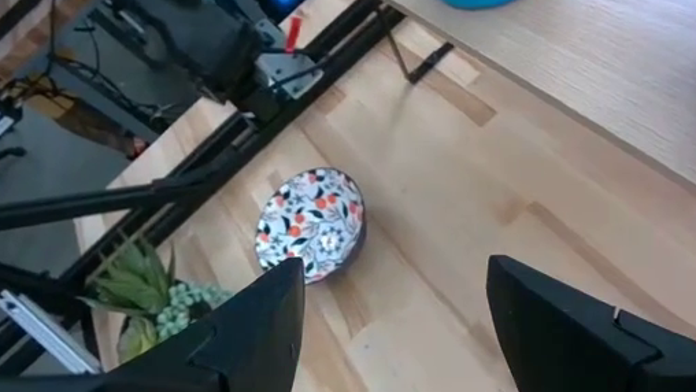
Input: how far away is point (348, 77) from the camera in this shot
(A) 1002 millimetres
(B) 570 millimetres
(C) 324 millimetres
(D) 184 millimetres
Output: (B)
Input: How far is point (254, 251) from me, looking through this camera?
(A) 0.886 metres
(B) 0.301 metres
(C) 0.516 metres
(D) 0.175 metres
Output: (C)
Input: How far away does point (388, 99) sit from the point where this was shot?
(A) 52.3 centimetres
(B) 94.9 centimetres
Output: (A)
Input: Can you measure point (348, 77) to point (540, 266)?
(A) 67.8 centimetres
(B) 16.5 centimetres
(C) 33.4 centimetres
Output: (C)
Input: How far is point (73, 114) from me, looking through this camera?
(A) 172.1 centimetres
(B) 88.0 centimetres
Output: (A)
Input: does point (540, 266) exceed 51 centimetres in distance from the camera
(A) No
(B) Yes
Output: (A)
